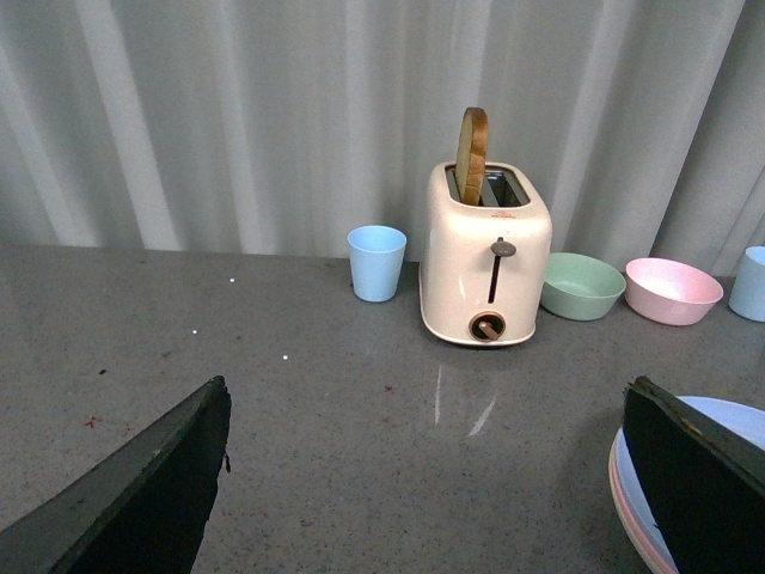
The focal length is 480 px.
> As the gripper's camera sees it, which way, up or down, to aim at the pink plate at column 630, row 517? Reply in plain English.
The gripper should go down.
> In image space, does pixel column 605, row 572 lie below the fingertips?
Yes.
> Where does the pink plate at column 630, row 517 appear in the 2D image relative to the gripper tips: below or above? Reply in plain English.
The pink plate at column 630, row 517 appears below the gripper tips in the 2D image.
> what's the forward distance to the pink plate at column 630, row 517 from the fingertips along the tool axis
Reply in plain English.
About 5.7 inches.
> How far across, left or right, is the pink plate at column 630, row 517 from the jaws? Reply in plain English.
From here, 7.0 inches to the right.
